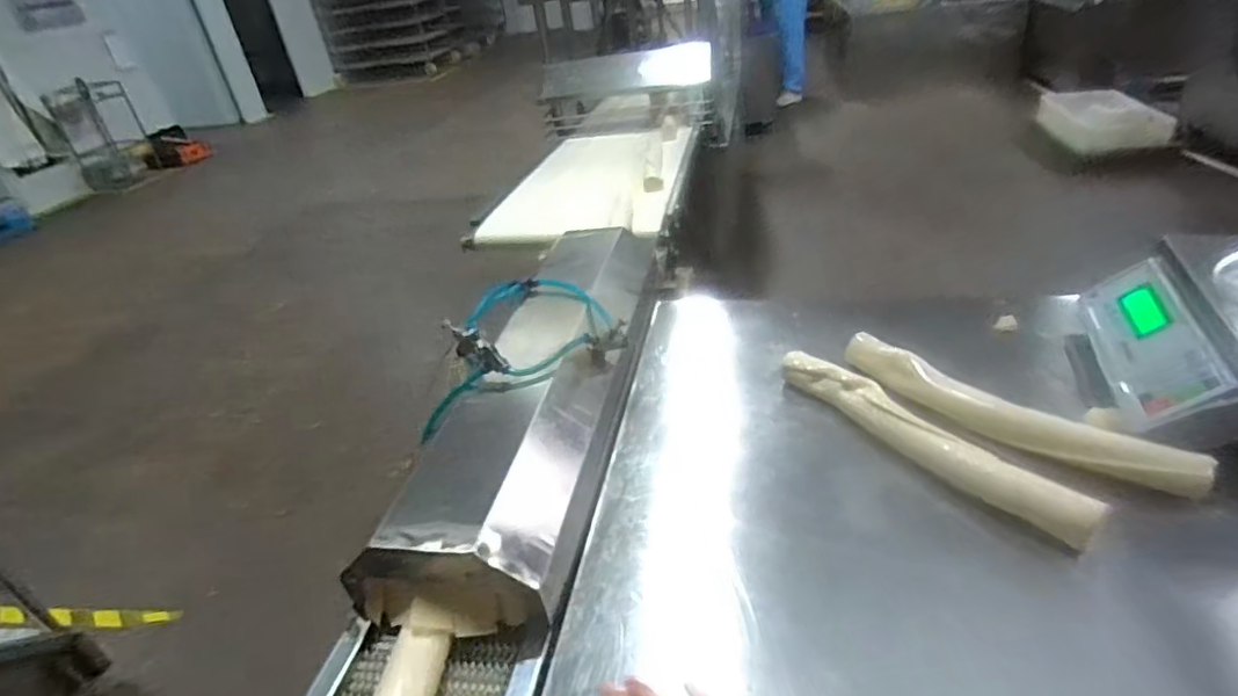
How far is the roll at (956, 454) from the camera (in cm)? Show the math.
Edges: (782, 363), (1096, 532)
Actual span ≈ 40.5 cm
Span in the image = √((1096 − 782)² + (532 − 363)²) = 357 px
Focal length ≈ 650 px
Depth = focal length × actual span ÷ span in the image = 650 × 40.5 ÷ 357 = 73.7 cm
